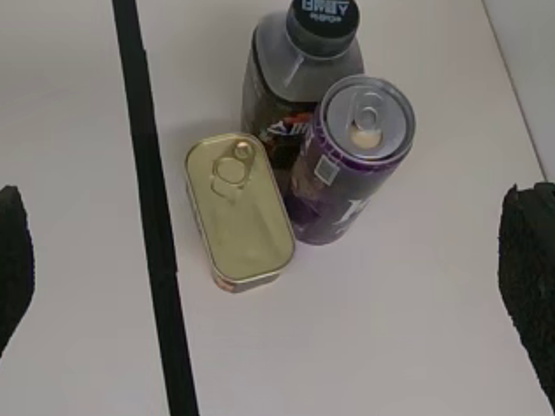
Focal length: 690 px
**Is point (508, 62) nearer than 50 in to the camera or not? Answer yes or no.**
Yes

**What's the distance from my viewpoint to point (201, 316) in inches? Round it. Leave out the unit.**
19

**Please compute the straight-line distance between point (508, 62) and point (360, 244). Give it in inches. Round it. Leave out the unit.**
9

